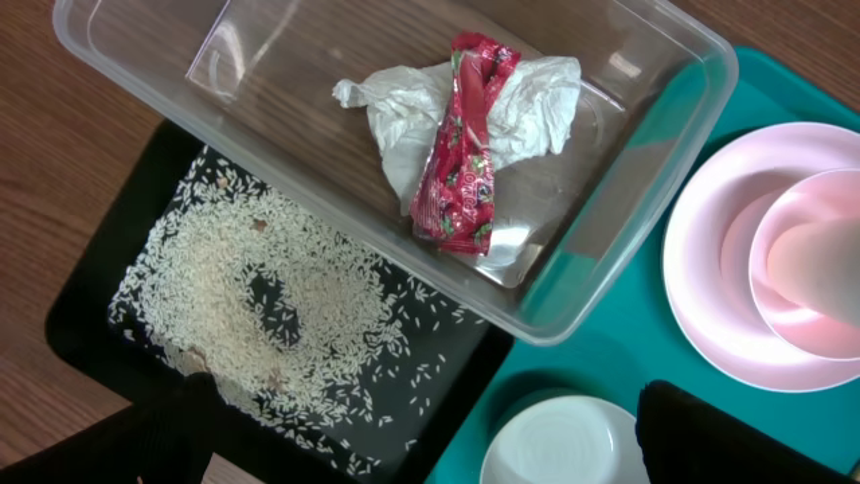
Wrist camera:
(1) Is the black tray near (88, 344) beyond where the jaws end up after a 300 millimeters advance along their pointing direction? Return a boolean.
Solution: False
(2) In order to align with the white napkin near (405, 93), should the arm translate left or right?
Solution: left
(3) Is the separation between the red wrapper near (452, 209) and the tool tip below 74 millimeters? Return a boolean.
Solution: False
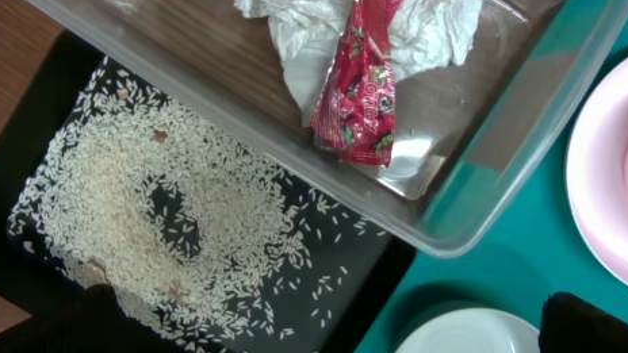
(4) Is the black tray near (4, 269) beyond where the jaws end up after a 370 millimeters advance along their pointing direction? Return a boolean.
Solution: False
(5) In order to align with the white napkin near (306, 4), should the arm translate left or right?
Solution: left
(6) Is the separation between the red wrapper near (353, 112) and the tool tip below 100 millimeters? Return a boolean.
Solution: False
